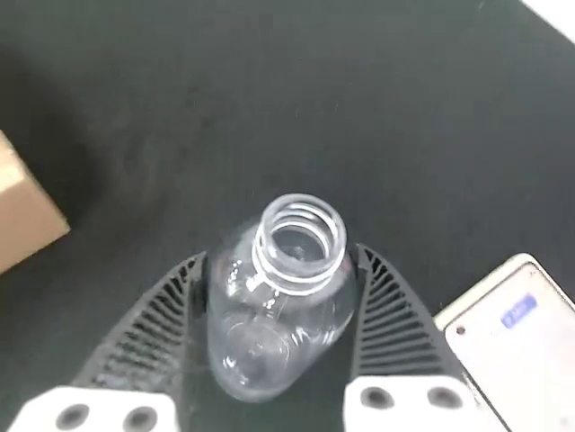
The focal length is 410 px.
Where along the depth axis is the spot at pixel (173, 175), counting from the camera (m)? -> 0.211 m
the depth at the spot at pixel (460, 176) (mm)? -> 230 mm
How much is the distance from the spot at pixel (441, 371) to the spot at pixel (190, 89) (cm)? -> 20.0 cm
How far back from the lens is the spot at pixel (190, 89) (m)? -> 0.234 m
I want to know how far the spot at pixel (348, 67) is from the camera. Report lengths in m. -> 0.253 m
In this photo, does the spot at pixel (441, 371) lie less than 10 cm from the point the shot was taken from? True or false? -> true
